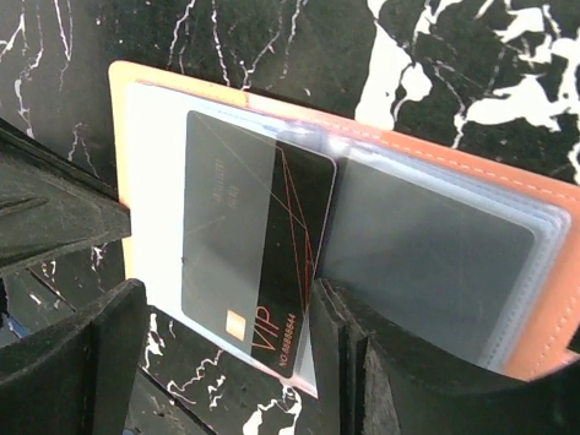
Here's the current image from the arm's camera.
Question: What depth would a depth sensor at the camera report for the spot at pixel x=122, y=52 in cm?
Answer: 17.3 cm from the camera.

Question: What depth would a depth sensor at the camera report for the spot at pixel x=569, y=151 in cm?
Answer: 10.9 cm from the camera.

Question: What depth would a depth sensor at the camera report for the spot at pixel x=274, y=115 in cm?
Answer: 14.2 cm from the camera.

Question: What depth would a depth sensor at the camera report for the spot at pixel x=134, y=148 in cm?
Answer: 17.3 cm from the camera.

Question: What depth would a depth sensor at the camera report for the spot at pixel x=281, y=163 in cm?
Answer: 14.1 cm from the camera.

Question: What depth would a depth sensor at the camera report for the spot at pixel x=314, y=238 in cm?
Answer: 14.4 cm from the camera.

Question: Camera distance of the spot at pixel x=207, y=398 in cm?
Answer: It's 22.2 cm away.

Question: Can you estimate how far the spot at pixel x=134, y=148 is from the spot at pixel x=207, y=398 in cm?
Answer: Just about 12.2 cm.

